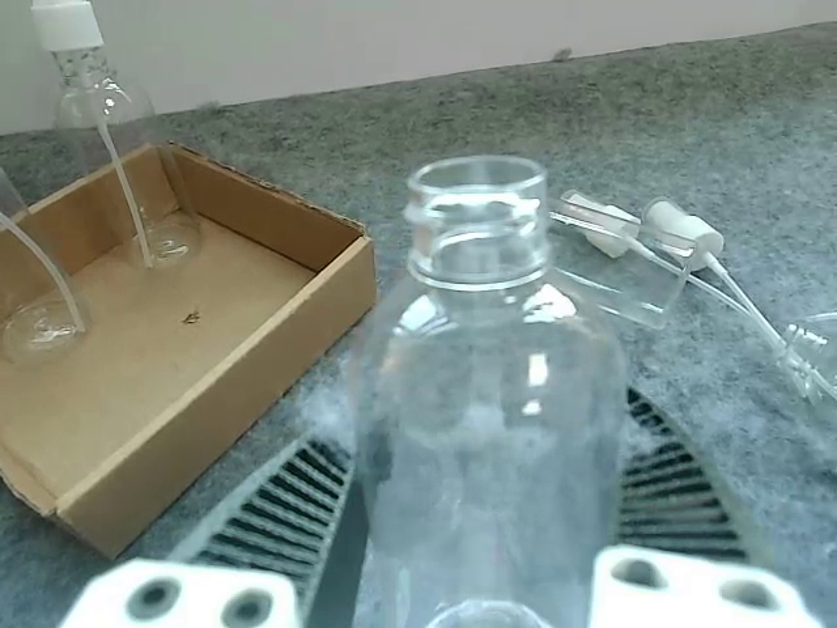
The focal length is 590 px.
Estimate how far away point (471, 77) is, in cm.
43.3
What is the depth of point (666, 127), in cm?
38.2
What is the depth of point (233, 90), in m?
0.41
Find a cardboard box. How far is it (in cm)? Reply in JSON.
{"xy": [111, 425], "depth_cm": 24.0}
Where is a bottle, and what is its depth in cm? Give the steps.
Pixel: (106, 118)
Edge pixels: (74, 150), (151, 106)
Size in the image = sqrt((151 - 74)^2 + (150 - 106)^2) = 89 px
Physical size ≈ 3.9 cm
Distance = focal length * physical size / size in the image = 590 * 3.9 / 89 = 25.9 cm
